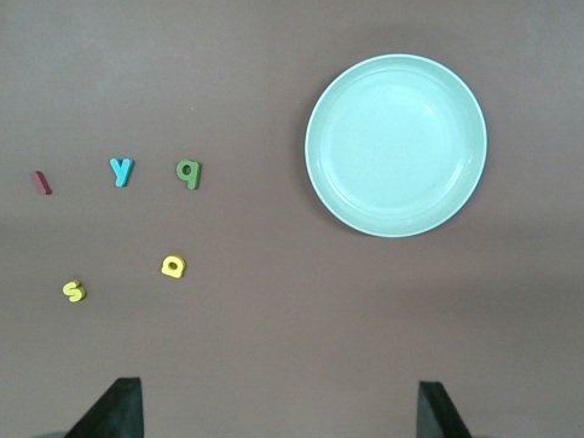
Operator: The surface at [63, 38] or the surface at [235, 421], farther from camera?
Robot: The surface at [235, 421]
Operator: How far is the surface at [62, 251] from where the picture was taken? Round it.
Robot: Approx. 58 cm
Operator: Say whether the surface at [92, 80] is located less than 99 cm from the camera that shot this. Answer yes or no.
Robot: Yes
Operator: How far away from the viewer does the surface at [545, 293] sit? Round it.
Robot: Approx. 55 cm
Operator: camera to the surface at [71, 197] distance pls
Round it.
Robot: Approx. 57 cm
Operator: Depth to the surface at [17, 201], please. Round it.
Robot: Approx. 58 cm
